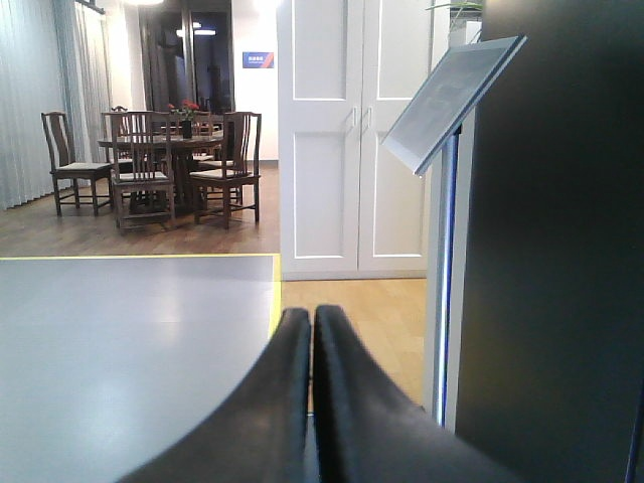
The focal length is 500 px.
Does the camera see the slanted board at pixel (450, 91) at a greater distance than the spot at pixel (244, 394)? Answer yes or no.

yes

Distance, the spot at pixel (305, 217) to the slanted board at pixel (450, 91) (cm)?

223.7 centimetres

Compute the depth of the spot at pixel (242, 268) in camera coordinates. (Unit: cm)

321.2 centimetres

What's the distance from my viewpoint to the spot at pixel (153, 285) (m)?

3.004 metres

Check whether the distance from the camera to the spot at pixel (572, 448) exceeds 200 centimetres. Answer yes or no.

no

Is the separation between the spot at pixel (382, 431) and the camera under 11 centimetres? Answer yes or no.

yes

